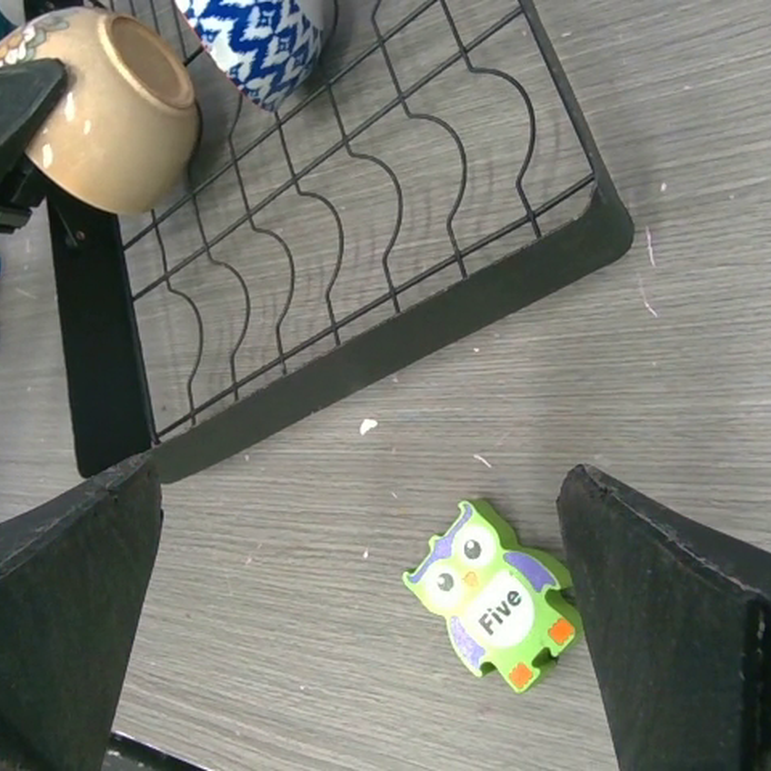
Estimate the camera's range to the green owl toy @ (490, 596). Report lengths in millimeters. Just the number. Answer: 282
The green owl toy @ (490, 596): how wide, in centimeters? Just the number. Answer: 7
